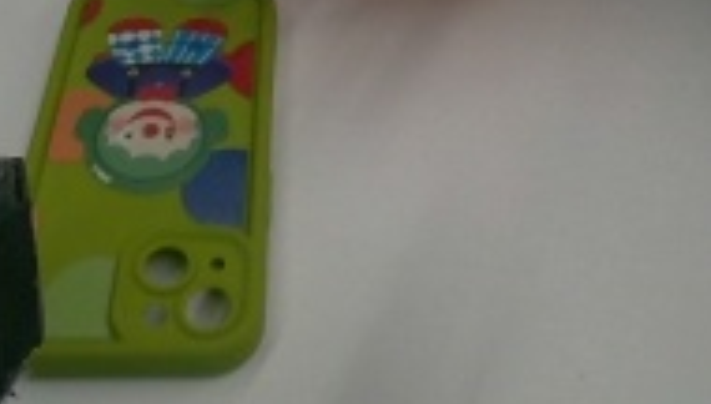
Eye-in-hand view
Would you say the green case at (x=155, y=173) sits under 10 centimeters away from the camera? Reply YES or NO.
NO
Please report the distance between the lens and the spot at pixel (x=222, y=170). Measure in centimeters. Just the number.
25.2
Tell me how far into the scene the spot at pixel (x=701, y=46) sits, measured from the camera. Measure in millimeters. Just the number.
313
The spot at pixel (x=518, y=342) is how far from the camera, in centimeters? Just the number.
23.9
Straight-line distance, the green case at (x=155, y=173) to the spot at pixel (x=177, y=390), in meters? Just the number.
0.066
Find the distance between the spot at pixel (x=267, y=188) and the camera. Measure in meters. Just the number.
0.251
